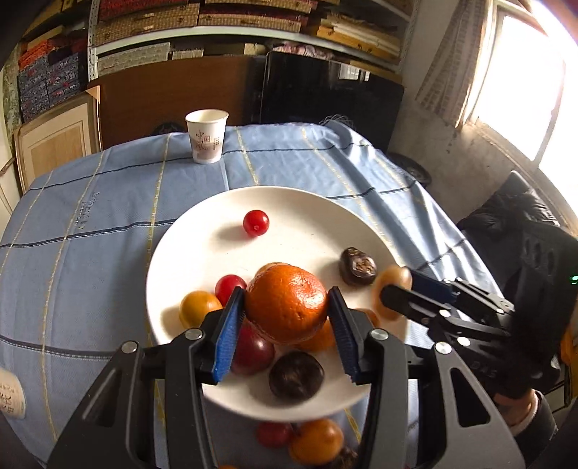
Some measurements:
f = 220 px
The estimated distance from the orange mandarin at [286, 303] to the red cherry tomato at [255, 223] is 15.0 centimetres.
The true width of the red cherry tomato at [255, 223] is 3.0 centimetres.
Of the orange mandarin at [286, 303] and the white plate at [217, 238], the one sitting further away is the white plate.
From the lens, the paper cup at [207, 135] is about 31.5 centimetres away.
